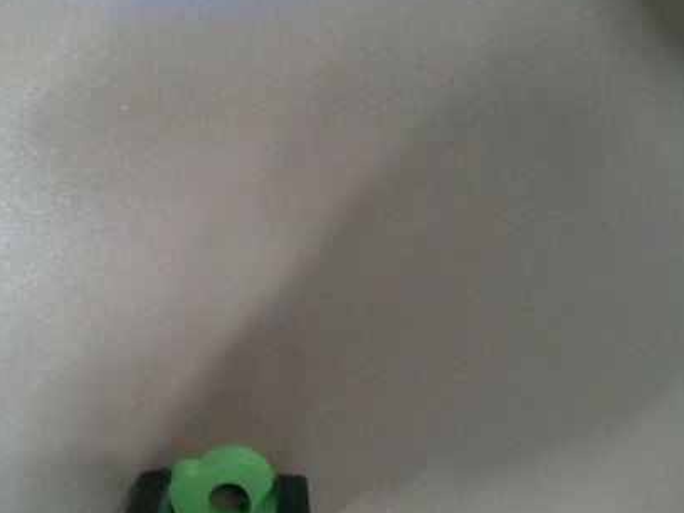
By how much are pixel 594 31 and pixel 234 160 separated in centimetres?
8.7

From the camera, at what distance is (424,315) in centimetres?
15.9

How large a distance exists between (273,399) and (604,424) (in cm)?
8.6

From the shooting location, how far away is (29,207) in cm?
13.6

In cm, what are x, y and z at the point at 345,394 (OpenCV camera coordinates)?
(0.1, 3.3, 15.8)

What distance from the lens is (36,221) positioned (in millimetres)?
137

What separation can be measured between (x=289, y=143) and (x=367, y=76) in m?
0.023

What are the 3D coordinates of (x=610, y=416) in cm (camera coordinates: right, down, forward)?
(6.8, 4.1, 17.3)

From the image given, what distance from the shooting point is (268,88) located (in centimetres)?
14.4

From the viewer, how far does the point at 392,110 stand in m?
0.150

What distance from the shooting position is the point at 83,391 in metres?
0.144

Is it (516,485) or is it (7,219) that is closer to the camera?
(7,219)

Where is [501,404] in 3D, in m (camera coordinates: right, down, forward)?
(0.039, 0.037, 0.167)

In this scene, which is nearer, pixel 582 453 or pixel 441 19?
pixel 441 19

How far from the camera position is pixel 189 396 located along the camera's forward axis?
150 mm

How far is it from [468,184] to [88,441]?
0.108m

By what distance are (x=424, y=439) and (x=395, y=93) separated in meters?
0.084

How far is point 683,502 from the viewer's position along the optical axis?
18.2 cm

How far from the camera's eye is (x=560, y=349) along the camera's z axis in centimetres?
16.8

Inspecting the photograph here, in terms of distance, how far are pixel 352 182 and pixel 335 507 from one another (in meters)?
0.080

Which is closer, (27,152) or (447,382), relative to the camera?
(27,152)
